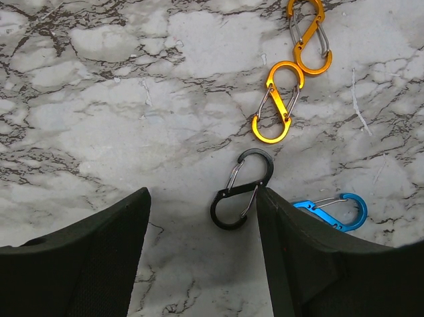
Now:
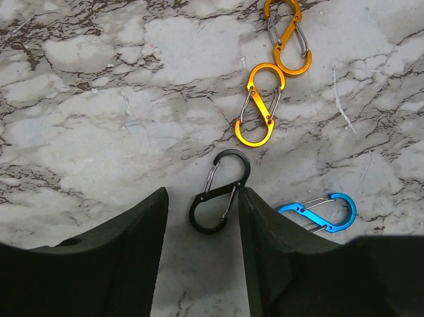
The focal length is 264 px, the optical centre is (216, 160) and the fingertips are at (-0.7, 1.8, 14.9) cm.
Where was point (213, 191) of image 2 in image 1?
[235, 188]
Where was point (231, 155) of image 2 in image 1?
[255, 154]
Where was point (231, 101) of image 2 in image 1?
[249, 97]
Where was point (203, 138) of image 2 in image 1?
[220, 132]
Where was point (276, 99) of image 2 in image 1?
[295, 98]
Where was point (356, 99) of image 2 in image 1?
[373, 101]
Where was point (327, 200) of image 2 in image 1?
[339, 199]
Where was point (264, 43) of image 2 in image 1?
[286, 42]
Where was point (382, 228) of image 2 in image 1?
[391, 231]
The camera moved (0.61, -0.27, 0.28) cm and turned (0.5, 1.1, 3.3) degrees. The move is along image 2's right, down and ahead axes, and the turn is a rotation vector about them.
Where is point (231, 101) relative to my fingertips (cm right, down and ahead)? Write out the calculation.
Match in image 1: (249, 97)
Lens distortion: small
With the camera's turn undone = (249, 97) rotated by (-0.5, -1.1, -3.3) degrees = (240, 98)
Shift in x = 240 - 231 = 9 px, too small to triangulate
Depth ≈ 15.7 cm
Right of the camera = (x - centre x) × depth / focal length = (231 - 216) × 15.7 / 264 = 0.9 cm
Down from the camera = (y - centre y) × depth / focal length = (101 - 160) × 15.7 / 264 = -3.5 cm
Offset = (right, down, depth) - fingertips = (0.9, -3.5, 15.7) - (-0.7, 1.8, 14.9) = (1.6, -5.3, 0.8) cm
Would the fingertips close on that exact spot? no
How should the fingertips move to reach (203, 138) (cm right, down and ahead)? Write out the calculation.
Match in image 1: (220, 132)
Lens distortion: small
With the camera's turn undone = (220, 132) rotated by (-0.5, -1.1, -3.3) degrees = (213, 134)
Shift in x = 213 - 203 = 10 px
Pixels from centre = 213 - 216 = -3 px
Depth = (focal length × move right - pixels from centre × move ahead) / shift = (264 × 0.61 - (-3) × 0.28) / 10 = (161.04 - (-0.84)) / 10 = 161.88 / 10 = 16.2 cm
Right of the camera = (x - centre x) × depth / focal length = (203 - 216) × 16.2 / 264 = -0.8 cm
Down from the camera = (y - centre y) × depth / focal length = (138 - 160) × 16.2 / 264 = -1.3 cm
Offset = (right, down, depth) - fingertips = (-0.8, -1.3, 16.2) - (-0.7, 1.8, 14.9) = (-0.1, -3.1, 1.3) cm
Would the fingertips close on that exact spot? no
